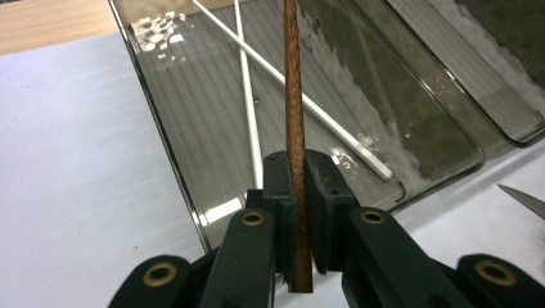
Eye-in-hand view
> Determine the distance from the spot at (501, 289) to the bin seen at (193, 90). [centimetres] Leave out the unit.
23.2
> Tell me how far into the scene the bin seen at (193, 90) sits, measured from the camera. [centimetres] Leave out the unit.
23.9
> How far off is the spot at (501, 289) from whoever took this picture in centimetres? Leave out the unit.
5.1
